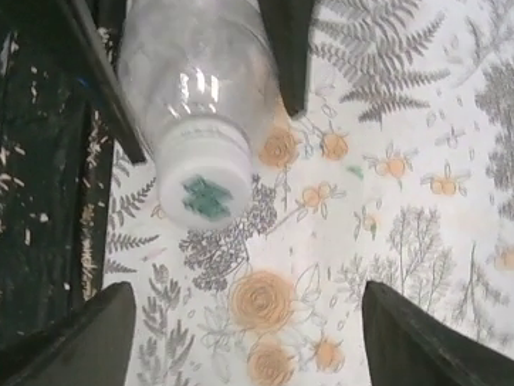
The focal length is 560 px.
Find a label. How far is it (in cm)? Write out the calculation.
Location: (206, 196)
Endpoints: (184, 187), (230, 210)
Apparent size = sqrt((230 - 184)^2 + (210 - 187)^2) = 51 px
Real size ≈ 1.6 cm
Depth = focal length * real size / apparent size = 560 * 1.6 / 51 = 17.6 cm
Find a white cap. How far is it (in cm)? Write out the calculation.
Location: (203, 163)
Endpoints: (203, 117), (203, 229)
Apparent size = 229 - 117 = 112 px
Real size ≈ 3.5 cm
Depth = focal length * real size / apparent size = 560 * 3.5 / 112 = 17.5 cm
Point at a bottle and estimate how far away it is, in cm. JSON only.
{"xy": [198, 67], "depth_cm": 18.7}
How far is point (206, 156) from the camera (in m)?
0.16
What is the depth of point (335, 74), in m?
0.39
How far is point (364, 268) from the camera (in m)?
0.36
